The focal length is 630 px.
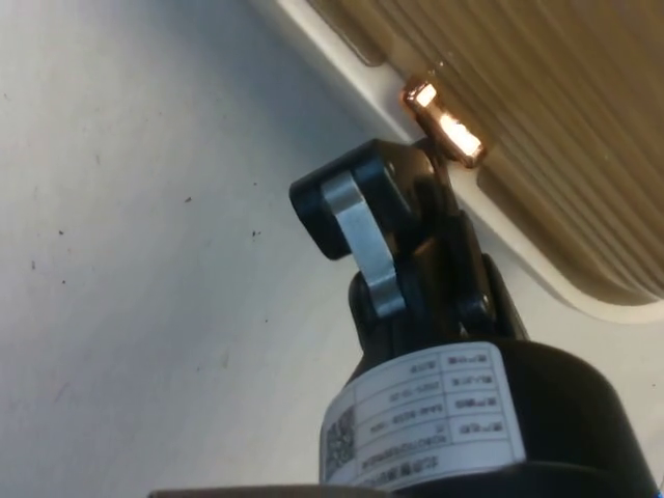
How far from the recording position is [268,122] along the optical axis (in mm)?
373

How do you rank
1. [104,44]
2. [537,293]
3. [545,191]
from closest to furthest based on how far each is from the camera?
1. [545,191]
2. [104,44]
3. [537,293]

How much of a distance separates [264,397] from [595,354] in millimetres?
252

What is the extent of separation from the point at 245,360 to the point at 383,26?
242 millimetres

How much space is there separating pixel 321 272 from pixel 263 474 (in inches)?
5.86

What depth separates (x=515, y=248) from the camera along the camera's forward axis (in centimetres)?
28.7

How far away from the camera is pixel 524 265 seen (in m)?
0.297

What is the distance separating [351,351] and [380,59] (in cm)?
22.9

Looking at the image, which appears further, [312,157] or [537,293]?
[537,293]

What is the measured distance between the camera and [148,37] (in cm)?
34.6

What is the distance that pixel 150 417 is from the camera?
40.5 centimetres

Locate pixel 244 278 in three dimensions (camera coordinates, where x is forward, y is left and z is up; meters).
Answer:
(0.396, 0.056, -0.012)

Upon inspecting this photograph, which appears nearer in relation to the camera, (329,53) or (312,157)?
(329,53)

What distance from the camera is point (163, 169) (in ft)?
1.200

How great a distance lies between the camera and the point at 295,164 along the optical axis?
38.4 centimetres

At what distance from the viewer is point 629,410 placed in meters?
0.503

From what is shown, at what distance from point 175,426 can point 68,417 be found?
2.54 inches

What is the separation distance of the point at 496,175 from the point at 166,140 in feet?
0.622

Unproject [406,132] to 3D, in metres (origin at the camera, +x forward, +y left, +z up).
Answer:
(0.258, -0.029, 0.052)

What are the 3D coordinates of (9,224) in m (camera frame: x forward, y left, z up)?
(0.353, 0.180, 0.020)

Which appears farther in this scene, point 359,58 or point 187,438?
point 187,438

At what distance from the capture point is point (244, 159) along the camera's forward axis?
376mm

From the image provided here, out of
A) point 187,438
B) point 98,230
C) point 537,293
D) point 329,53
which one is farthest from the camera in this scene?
point 537,293
